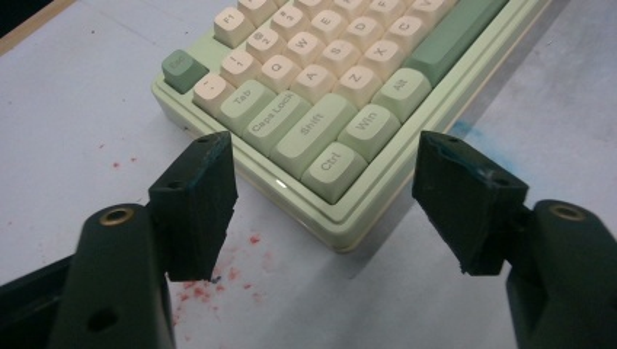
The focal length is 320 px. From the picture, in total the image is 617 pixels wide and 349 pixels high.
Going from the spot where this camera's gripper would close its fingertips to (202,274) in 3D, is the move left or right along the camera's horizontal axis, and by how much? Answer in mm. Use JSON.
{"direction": "left", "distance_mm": 31}

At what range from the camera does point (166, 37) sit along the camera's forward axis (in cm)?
25.0

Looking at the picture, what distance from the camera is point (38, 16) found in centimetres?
35.5

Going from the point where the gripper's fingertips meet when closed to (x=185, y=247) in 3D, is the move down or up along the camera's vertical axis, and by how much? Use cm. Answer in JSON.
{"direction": "down", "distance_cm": 2.2}

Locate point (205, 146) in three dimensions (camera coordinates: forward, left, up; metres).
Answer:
(0.095, 0.031, 0.009)

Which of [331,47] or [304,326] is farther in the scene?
[331,47]

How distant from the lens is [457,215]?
0.085 metres

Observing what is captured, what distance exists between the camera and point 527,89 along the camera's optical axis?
15.2 centimetres

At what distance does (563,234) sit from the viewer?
64 millimetres

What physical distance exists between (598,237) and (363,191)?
2.81 inches

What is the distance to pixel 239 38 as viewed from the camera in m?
0.174

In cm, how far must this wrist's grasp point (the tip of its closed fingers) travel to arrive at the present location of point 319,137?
2.6

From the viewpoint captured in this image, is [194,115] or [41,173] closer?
[194,115]

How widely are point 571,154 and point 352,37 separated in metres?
0.110

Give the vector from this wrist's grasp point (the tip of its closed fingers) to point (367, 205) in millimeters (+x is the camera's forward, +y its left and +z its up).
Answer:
(16, -18, -17)

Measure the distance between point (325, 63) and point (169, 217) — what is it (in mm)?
108

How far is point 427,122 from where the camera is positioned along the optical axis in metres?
0.134

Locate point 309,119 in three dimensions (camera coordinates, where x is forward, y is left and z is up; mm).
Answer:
(137, 0, 24)

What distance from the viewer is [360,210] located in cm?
12.3

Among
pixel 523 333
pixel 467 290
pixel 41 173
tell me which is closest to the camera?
pixel 523 333

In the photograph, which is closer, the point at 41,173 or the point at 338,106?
the point at 338,106

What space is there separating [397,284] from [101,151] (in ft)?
0.642

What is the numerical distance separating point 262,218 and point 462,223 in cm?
9.4

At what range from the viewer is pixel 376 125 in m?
0.128

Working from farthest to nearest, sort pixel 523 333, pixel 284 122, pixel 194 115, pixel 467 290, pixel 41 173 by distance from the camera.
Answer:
pixel 41 173 > pixel 194 115 > pixel 284 122 > pixel 467 290 > pixel 523 333

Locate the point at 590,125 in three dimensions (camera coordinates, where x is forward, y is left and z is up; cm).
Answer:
(13.7, -12.3, 2.2)

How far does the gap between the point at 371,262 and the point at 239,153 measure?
0.075 metres
